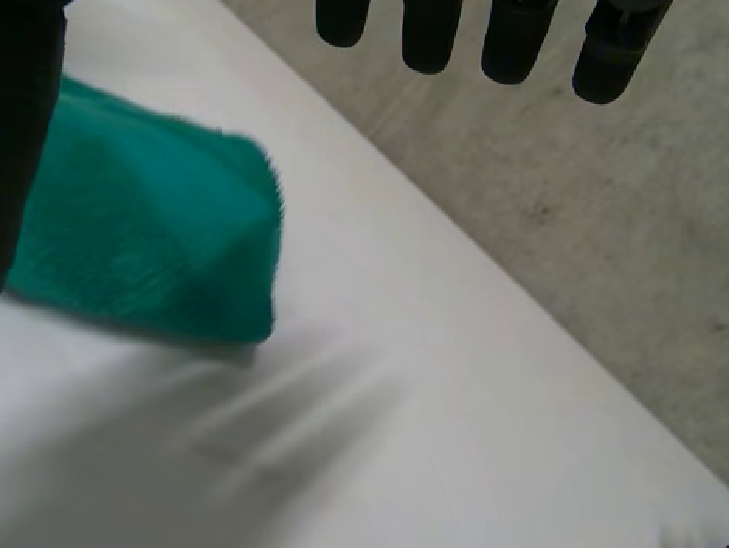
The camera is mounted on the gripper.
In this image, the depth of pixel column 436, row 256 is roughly 23 inches.
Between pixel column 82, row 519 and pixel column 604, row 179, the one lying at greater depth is pixel column 604, row 179.
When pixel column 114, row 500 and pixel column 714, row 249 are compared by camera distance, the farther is pixel column 714, row 249.
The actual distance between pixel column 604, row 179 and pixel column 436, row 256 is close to 8 inches.
